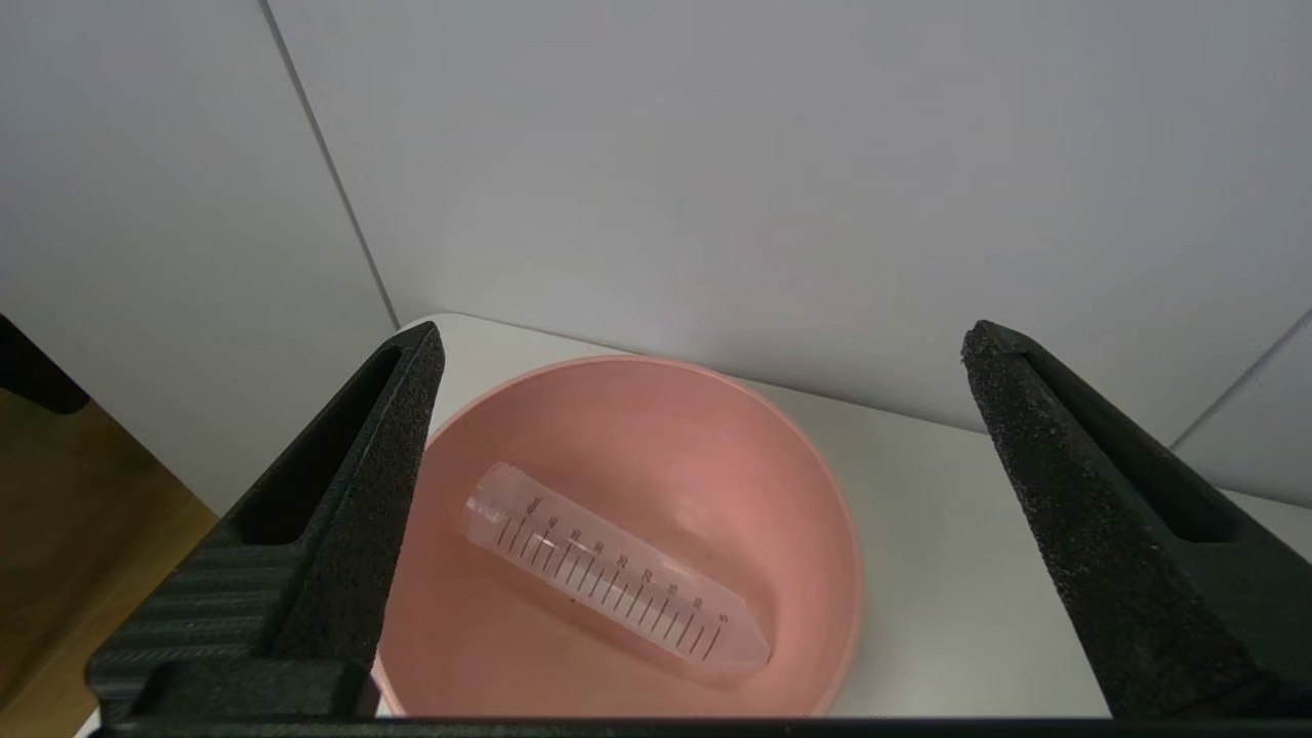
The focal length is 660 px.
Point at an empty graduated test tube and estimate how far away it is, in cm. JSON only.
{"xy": [615, 575], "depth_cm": 23.3}
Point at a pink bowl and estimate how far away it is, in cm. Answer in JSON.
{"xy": [820, 492], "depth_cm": 22.7}
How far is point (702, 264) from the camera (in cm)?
30.1
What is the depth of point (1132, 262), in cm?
23.9
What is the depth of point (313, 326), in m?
0.431
